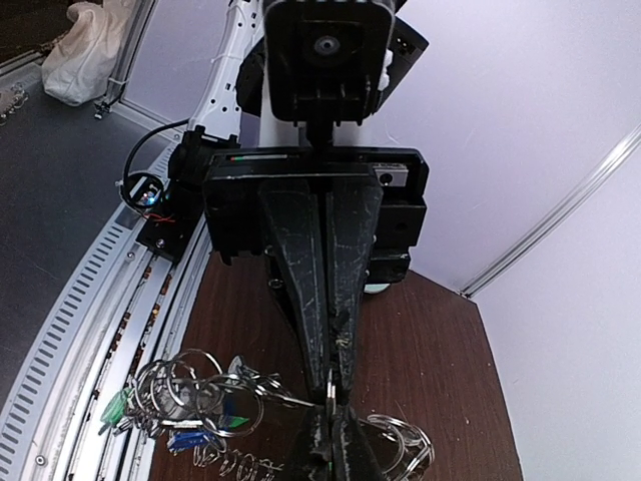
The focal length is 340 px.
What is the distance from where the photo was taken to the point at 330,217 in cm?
11.9

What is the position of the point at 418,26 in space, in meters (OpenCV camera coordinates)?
(0.162, -0.370, 0.503)

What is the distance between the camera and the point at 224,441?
12.48 inches

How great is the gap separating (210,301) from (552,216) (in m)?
0.816

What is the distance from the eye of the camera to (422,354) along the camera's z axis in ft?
1.969

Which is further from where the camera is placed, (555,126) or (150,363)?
(555,126)

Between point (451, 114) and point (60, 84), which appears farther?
point (451, 114)

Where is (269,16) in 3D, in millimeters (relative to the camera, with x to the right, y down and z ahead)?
(-14, -57, 74)

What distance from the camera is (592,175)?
0.665m

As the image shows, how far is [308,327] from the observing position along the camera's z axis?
0.331 ft

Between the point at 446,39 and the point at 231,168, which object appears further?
the point at 446,39

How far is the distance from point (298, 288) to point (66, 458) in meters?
0.316

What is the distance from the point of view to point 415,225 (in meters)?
0.159

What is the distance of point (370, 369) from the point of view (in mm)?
506

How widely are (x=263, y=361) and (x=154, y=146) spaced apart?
424 millimetres

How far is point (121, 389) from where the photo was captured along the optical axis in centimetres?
28.7

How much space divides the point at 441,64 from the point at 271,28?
1.915 feet

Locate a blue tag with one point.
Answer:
(188,441)
